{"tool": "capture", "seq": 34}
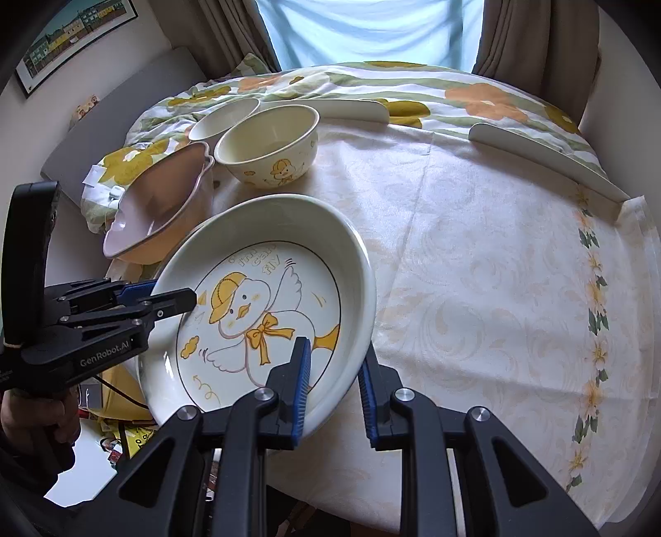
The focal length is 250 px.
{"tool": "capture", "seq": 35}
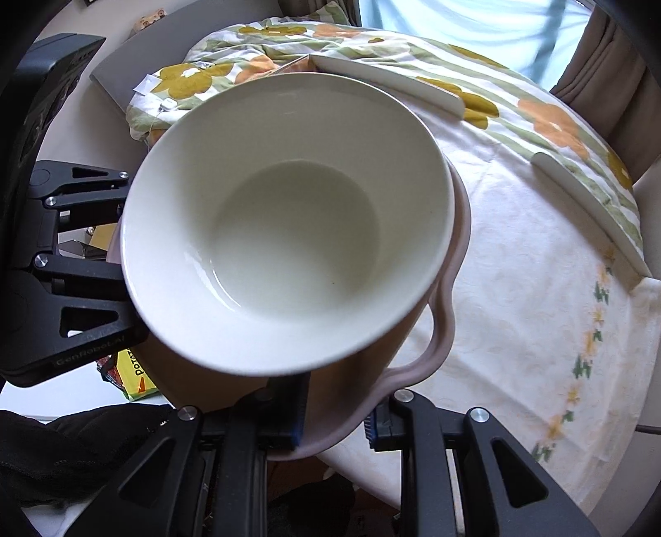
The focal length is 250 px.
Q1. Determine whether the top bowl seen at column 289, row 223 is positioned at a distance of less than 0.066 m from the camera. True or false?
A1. False

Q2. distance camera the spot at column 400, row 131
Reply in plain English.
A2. Relative to the camera, the spot at column 400, row 131 sits at a depth of 0.080 m.

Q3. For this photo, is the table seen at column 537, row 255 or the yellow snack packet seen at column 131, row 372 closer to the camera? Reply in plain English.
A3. Comparing the table seen at column 537, row 255 with the yellow snack packet seen at column 131, row 372, the nearer to the camera is the table.

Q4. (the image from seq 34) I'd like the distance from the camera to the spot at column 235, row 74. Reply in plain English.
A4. The distance between the lens and the spot at column 235, row 74 is 1.033 m.

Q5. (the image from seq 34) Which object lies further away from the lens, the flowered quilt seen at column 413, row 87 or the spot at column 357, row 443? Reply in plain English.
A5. For the flowered quilt seen at column 413, row 87 versus the spot at column 357, row 443, the deeper object is the flowered quilt seen at column 413, row 87.

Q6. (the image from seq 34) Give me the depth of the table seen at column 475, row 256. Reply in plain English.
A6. The camera sees the table seen at column 475, row 256 at a depth of 0.184 m.

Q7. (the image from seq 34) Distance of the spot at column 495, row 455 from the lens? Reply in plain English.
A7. From where the picture was taken, the spot at column 495, row 455 is about 0.046 m away.

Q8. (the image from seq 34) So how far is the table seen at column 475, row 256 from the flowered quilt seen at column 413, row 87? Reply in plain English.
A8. Measured point to point, the table seen at column 475, row 256 and the flowered quilt seen at column 413, row 87 are 0.802 m apart.

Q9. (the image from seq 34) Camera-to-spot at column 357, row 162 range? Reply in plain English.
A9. The spot at column 357, row 162 has a depth from the camera of 0.252 m.

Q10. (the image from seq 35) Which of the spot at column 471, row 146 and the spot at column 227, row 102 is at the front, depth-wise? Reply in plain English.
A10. In the comparison between the spot at column 471, row 146 and the spot at column 227, row 102, the closer to the camera is the spot at column 227, row 102.

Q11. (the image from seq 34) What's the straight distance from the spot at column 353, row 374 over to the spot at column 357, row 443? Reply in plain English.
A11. The direct distance between the spot at column 353, row 374 and the spot at column 357, row 443 works out to 0.085 m.

